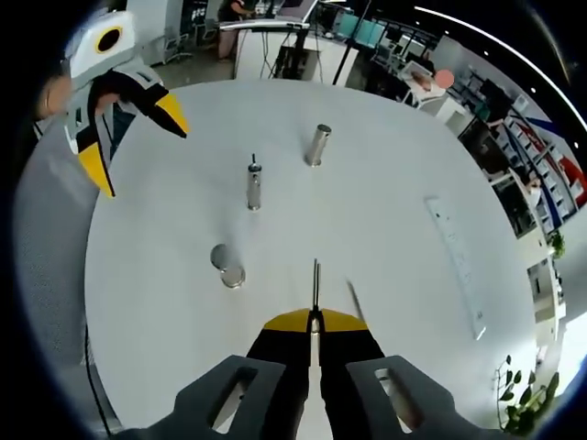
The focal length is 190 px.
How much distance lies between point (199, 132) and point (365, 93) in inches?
21.24

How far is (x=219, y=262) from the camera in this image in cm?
12.6

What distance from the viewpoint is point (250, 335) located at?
0.160m

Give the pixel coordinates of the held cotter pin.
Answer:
[315,280]

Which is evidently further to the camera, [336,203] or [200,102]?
[200,102]

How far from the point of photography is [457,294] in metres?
0.236

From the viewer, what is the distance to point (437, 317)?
0.691 feet

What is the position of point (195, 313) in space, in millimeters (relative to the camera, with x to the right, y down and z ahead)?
(-108, 89, 155)

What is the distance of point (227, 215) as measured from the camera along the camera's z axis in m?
0.213

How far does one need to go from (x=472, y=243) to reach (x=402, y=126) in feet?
1.190

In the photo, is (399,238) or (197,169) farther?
(399,238)

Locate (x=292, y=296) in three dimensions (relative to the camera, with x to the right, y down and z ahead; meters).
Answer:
(-0.014, 0.074, 0.189)

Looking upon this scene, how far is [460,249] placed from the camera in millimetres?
286

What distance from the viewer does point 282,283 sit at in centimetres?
19.3

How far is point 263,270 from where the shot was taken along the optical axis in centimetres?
19.4

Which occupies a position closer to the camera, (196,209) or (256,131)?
(196,209)

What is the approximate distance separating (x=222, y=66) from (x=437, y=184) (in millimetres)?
3347

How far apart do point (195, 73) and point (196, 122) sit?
2.940 m
